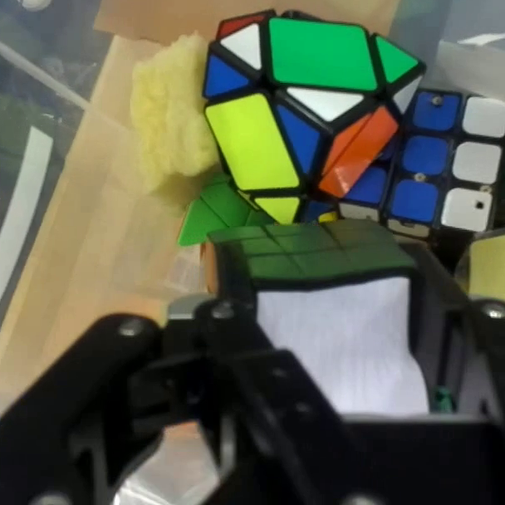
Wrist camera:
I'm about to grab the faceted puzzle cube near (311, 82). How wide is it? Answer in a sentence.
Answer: The estimated width of the faceted puzzle cube near (311, 82) is 0.071 metres.
